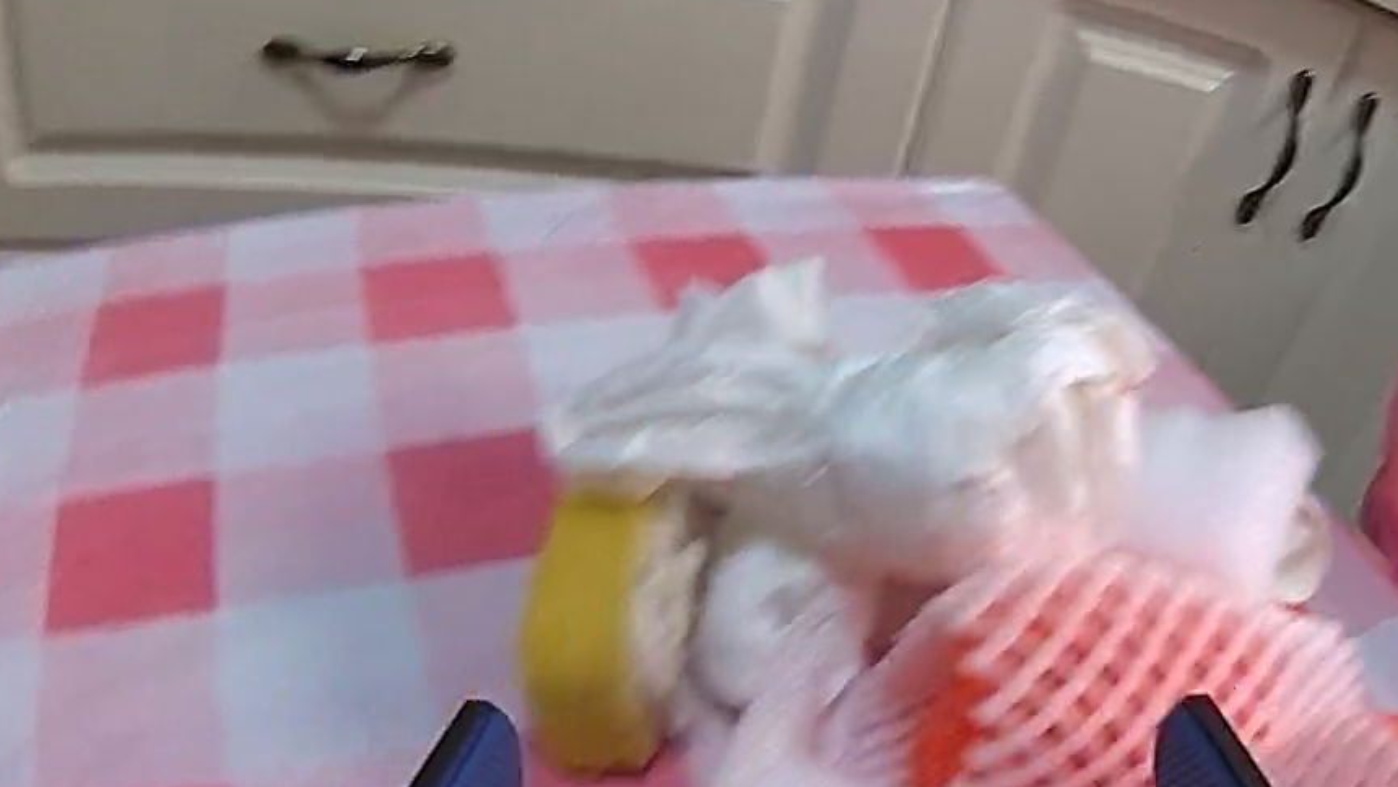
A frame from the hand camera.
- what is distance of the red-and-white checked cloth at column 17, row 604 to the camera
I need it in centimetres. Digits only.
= 21.7
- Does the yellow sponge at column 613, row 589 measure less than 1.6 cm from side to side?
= no
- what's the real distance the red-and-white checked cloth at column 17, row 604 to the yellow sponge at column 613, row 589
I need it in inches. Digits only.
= 7.5
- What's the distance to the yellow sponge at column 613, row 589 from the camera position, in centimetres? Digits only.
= 21.0
